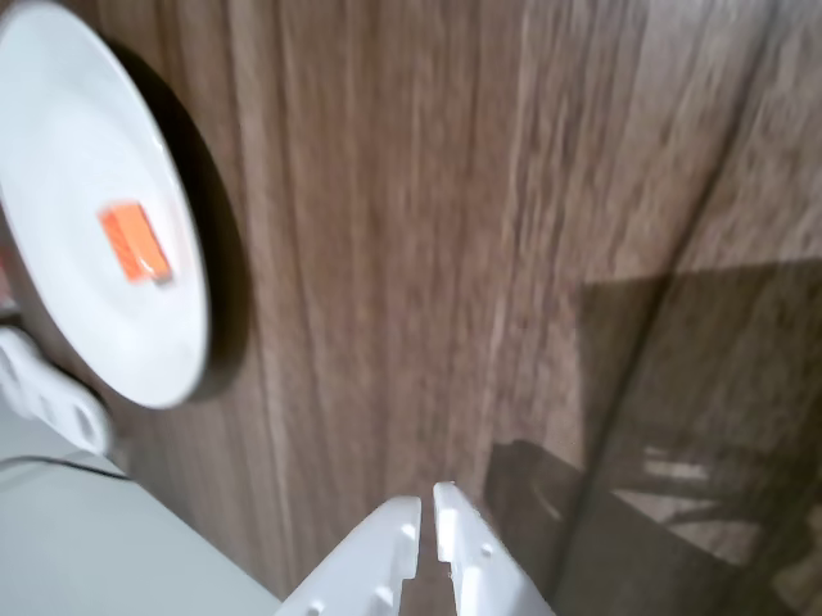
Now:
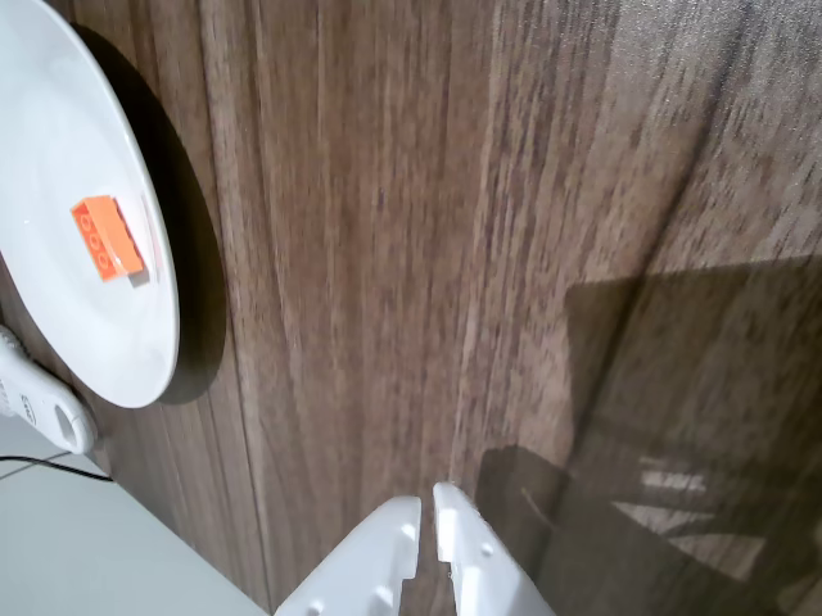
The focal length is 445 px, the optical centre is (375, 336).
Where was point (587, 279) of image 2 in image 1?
[616, 271]
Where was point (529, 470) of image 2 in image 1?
[557, 460]
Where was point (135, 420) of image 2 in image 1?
[155, 419]
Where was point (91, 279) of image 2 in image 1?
[116, 281]
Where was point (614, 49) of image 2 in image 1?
[643, 52]
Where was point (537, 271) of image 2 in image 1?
[566, 265]
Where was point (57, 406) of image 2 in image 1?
[76, 407]
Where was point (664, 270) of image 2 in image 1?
[694, 260]
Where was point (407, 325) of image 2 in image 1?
[434, 320]
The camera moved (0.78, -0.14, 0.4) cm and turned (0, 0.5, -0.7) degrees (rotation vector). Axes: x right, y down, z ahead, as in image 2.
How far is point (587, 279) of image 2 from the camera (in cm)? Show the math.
Match in image 1: (616, 271)
Lens distortion: small
With the camera's turn undone = (616, 271) rotated by (0, -0.5, 0.7) degrees = (612, 274)
Shift in x = 612 - 587 = 25 px
Pixels from centre = 612 - 375 = 237 px
Depth = (focal length × move right - pixels from centre × move ahead) / shift = (445 × 0.78 - 237 × 0.4) / 25 = (347.1 - 94.8) / 25 = 252.3 / 25 = 10.1 cm
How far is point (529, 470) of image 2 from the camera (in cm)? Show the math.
Match in image 1: (557, 460)
Lens distortion: small
With the camera's turn undone = (557, 460) rotated by (0, -0.5, 0.7) degrees = (551, 462)
Shift in x = 551 - 529 = 22 px
Pixels from centre = 551 - 375 = 176 px
Depth = (focal length × move right - pixels from centre × move ahead) / shift = (445 × 0.78 - 176 × 0.4) / 22 = (347.1 - 70.4) / 22 = 276.7 / 22 = 12.6 cm
